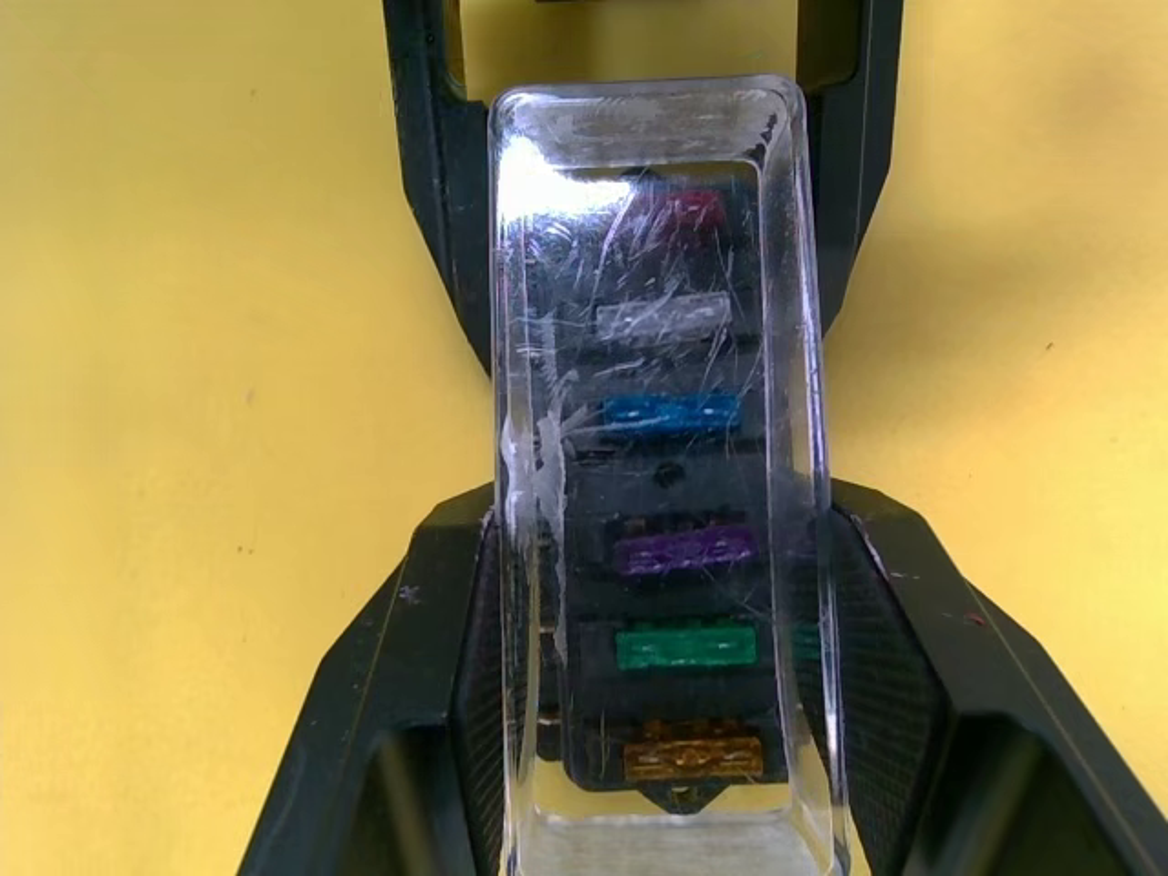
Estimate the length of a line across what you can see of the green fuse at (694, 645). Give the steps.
Physical size ≈ 1.7 cm
Endpoints: (618, 649), (754, 643)
Apparent size = √((754 − 618)² + (649 − 643)²) = 136 px
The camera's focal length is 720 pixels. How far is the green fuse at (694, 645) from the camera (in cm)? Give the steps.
Distance from the camera = focal length × physical size / apparent size = 720 × 1.7 / 136 = 9.0 cm
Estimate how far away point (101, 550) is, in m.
0.14
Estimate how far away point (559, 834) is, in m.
0.09
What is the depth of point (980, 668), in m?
0.06
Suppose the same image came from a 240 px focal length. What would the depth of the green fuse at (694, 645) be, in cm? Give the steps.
Distance from the camera = focal length × physical size / apparent size = 240 × 1.7 / 136 = 3.0 cm
